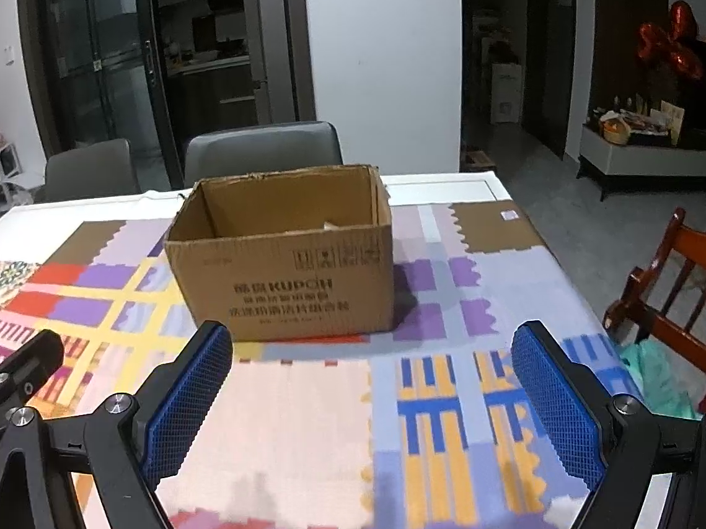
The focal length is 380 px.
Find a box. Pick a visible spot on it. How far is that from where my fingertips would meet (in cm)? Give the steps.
Where the fingertips would meet: pixel (375, 319), depth ≈ 12.9 cm
Box: pixel (289, 253), depth ≈ 35.9 cm
Ahead = object depth - fingertip depth = 35.9 - 12.9 = 23.0 cm
Right of the fingertips ≈ -8.0 cm
Down from the fingertips ≈ 0.1 cm
Total distance = √(ahead² + right² + down²) = √(23.0² + (-8.0)² + 0.1²) = 24.4 cm
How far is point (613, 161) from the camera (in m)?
1.989
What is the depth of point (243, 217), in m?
0.498
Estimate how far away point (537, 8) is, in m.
2.822
